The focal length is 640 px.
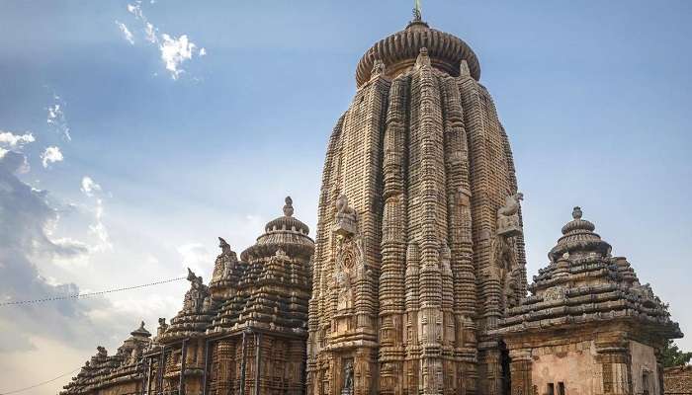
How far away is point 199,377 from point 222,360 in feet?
5.14

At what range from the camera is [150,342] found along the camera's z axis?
40688mm

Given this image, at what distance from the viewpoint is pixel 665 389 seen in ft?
99.1

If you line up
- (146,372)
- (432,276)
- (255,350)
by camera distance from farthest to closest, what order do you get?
(146,372) → (255,350) → (432,276)

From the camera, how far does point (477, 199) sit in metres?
25.7

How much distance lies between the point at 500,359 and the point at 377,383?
14.7 feet

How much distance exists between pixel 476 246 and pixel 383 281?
13.5 feet

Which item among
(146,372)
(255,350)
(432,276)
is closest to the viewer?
(432,276)

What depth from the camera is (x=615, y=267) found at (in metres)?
21.1

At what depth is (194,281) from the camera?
108ft

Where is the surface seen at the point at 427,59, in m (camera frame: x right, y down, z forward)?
(3.70, -6.26, 28.97)

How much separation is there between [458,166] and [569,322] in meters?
8.69

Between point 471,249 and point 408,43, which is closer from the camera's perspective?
point 471,249

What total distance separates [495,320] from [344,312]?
5.56 meters

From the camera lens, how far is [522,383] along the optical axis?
66.3ft

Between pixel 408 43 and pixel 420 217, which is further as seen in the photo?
pixel 408 43

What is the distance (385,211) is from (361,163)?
2.64m

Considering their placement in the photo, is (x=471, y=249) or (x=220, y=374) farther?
(x=220, y=374)

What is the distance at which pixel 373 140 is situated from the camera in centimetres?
2686

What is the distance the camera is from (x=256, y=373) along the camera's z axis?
26891 mm

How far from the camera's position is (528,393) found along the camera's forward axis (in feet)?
65.4

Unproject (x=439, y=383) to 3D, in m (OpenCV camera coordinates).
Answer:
(3.12, 6.23, 21.31)

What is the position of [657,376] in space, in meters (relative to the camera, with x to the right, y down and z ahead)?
(9.95, 5.72, 20.34)
